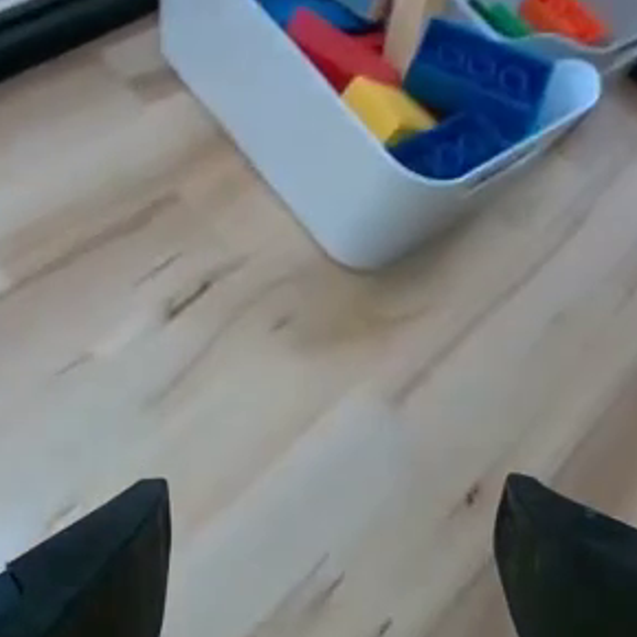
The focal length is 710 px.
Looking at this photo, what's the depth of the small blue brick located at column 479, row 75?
33.5 cm.
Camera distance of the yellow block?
30.3 cm.
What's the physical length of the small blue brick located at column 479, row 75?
6.3 cm.
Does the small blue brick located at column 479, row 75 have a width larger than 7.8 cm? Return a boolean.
False
